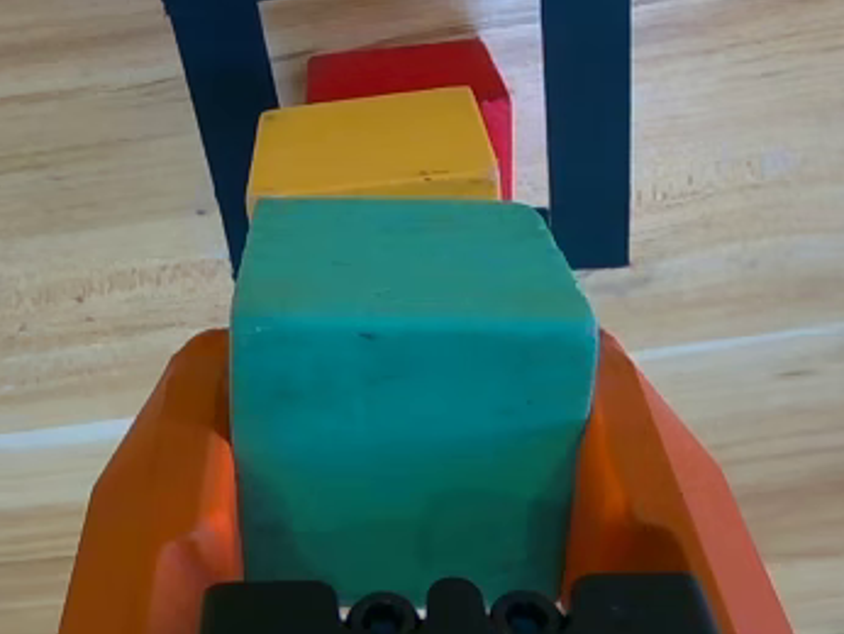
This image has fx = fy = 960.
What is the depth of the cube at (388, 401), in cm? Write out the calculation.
True span ≈ 4.1 cm
Edge pixels: (230, 401), (591, 401)
Apparent span = 591 - 230 = 361 px
Distance = focal length * true span / apparent span = 960 * 4.1 / 361 = 10.9 cm
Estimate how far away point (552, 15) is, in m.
0.215
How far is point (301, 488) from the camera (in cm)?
11.6
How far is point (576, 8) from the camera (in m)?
0.214
